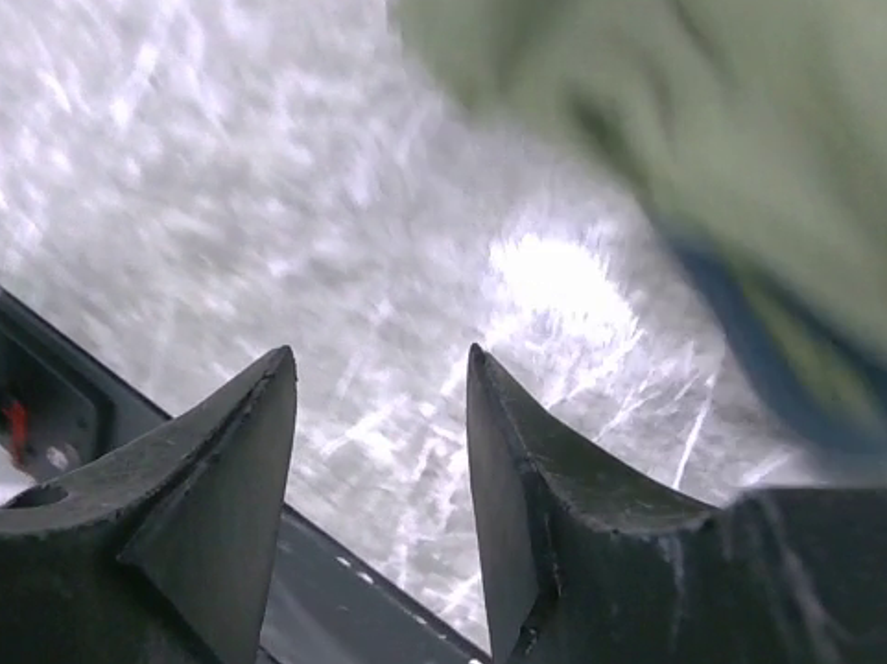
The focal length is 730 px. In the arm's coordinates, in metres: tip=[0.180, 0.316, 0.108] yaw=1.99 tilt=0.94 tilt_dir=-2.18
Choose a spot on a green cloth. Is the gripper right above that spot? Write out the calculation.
Green cloth: at (740, 19)
Going straight down, the gripper lands at: (563, 310)
Error right in the picture ≈ 0.048 m
Error up in the picture ≈ 0.080 m
Picture right, in the arm's axes = (cos(yaw), sin(yaw)) = (cos(1.99), sin(1.99)) = (-0.407, 0.913)
Picture up, in the arm's axes = (-sin(yaw), cos(yaw)) = (-0.913, -0.407)
Move = error right × picture right + error up × picture up = 0.048 × (-0.407, 0.913) + 0.080 × (-0.913, -0.407) = (-0.093, 0.011) m
Target = tip + move = (0.180, 0.316) + (-0.093, 0.011) = (0.087, 0.327) m
Distance to move = √((-0.093)² + 0.011²) = 0.094 m
Lined up (within 0.02 m)? 0.094 ≥ 0.02, so no
